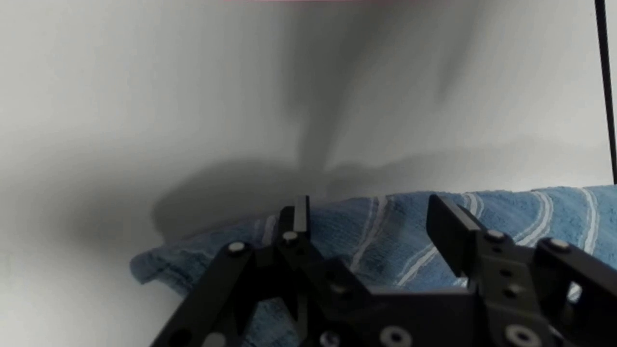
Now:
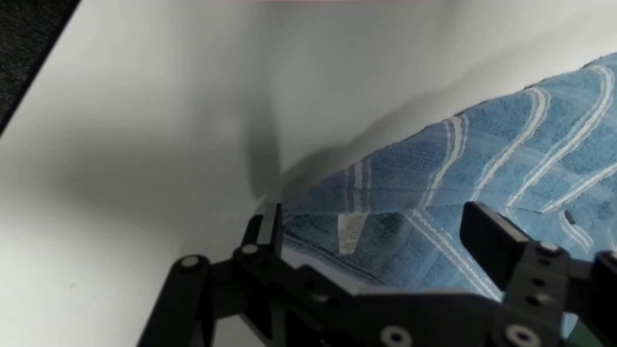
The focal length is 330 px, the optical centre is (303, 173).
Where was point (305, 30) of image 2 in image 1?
[229, 66]
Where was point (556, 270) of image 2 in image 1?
on the gripper
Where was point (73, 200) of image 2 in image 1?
out of view
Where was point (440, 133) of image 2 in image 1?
[362, 209]
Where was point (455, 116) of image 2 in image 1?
[381, 198]
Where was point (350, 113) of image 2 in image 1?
[263, 159]
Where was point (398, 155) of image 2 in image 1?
hidden
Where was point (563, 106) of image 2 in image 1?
[493, 220]
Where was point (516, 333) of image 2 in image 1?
on the gripper
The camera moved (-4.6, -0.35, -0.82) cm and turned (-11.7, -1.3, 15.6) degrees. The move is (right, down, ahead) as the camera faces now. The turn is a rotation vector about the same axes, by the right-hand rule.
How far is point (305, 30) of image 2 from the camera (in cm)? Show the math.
In image 1: (229, 66)
Lens distortion: small
Corrected for the turn = (229, 66) rotated by (11.7, 1.3, -15.6) degrees = (193, 13)
Shift in x = 193 − 305 = -112 px
Pixels from centre = 193 − 303 = -110 px
Depth = (focal length × move right − pixels from centre × move ahead) / shift = (330 × (-4.6) − (-110) × (-0.82)) / (-112) = (-1518 − 90.2) / (-112) = -1608.2 / (-112) = 14.4 cm
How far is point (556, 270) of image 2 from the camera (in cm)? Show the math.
In image 1: it moves with the camera, so can't triangulate
Depth ≈ 9.8 cm
